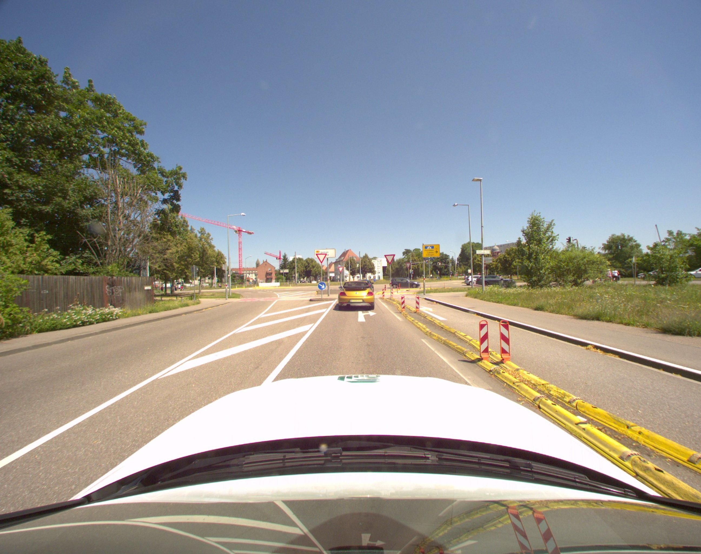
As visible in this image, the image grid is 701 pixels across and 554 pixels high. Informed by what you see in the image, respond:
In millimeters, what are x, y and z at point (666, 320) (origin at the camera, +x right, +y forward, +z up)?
(7169, 6049, -1028)

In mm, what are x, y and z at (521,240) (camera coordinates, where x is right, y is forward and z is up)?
(13537, 21351, 2815)

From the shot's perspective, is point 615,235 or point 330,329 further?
point 615,235

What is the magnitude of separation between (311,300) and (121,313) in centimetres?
1010

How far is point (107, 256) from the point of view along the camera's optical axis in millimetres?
16803

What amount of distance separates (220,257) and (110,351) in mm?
30965

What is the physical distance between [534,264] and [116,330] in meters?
25.2

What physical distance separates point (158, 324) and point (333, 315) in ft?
24.5

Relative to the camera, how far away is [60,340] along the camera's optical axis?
791cm

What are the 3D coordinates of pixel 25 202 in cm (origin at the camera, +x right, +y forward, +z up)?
(-1604, 1275, 349)

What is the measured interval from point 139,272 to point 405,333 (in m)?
17.8

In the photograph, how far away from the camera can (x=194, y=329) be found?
9370 mm

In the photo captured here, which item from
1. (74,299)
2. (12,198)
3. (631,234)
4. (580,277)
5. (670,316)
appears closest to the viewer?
(670,316)

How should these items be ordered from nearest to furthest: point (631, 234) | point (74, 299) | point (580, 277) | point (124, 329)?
1. point (124, 329)
2. point (74, 299)
3. point (580, 277)
4. point (631, 234)

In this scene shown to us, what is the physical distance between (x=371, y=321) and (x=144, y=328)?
341 inches

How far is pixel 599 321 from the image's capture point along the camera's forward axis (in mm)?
7579

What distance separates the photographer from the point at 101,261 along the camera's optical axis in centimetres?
1461

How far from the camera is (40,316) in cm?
952

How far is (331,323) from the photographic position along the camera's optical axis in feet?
29.9

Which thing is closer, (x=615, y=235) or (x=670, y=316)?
(x=670, y=316)

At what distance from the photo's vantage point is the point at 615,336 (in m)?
5.91

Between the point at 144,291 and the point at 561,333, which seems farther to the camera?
the point at 144,291

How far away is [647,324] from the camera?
664 cm
